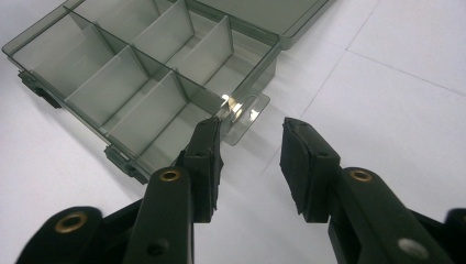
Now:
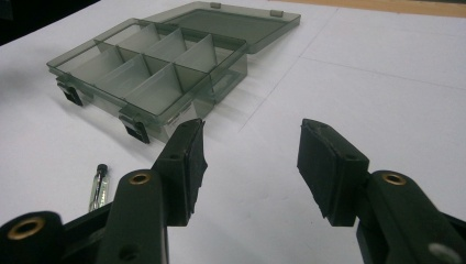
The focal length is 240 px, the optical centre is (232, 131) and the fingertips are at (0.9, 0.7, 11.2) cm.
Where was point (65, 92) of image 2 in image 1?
[34, 92]
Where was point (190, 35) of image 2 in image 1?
[199, 9]
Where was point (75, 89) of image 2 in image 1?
[46, 91]
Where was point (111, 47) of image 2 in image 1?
[89, 25]
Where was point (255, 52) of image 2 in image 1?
[289, 47]
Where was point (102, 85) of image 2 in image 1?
[81, 101]
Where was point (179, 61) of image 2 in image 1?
[184, 67]
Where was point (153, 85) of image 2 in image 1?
[149, 105]
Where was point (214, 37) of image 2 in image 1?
[233, 23]
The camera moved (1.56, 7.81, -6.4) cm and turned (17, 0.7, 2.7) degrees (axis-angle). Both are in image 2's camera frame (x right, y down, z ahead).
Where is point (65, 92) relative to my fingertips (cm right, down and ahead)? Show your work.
Match in image 1: (34, 92)
Lens distortion: small
Without the rotation = (34, 92) rotated by (-17, -0.7, -2.7) degrees = (29, 173)
Parallax in y = 173 - 92 = 81 px
Pixels from centre = 173 - 131 = 42 px
Depth = (focal length × move down - pixels from centre × move ahead) / parallax = (240 × 7.81 - 42 × (-6.4)) / 81 = (1874.4 - (-268.8)) / 81 = 2143.2 / 81 = 26.5 cm
Right of the camera ≈ -18.7 cm
Down from the camera ≈ -4.3 cm
Offset = (right, down, depth) - fingertips = (-18.7, -4.3, 26.5) - (0.9, 0.7, 11.2) = (-19.6, -5.0, 15.3) cm
Between the fingers? no
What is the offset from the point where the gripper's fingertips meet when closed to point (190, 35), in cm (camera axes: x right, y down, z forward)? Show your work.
Match in image 1: (199, 9)
Lens distortion: small
Without the rotation = (199, 9) rotated by (-17, -0.7, -2.7) degrees = (196, 90)
Parallax in y = 90 - 35 = 55 px
Pixels from centre = 90 - 131 = -41 px
Depth = (focal length × move down - pixels from centre × move ahead) / parallax = (240 × 7.81 - (-41) × (-6.4)) / 55 = (1874.4 - 262.4) / 55 = 1612 / 55 = 29.3 cm
Right of the camera = (x - centre x) × depth / focal length = (190 - 232) × 29.3 / 240 = -5.1 cm
Down from the camera = (y - centre y) × depth / focal length = (35 - 131) × 29.3 / 240 = -11.7 cm
Offset = (right, down, depth) - fingertips = (-5.1, -11.7, 29.3) - (0.9, 0.7, 11.2) = (-6.0, -12.4, 18.1) cm
Between the fingers? no
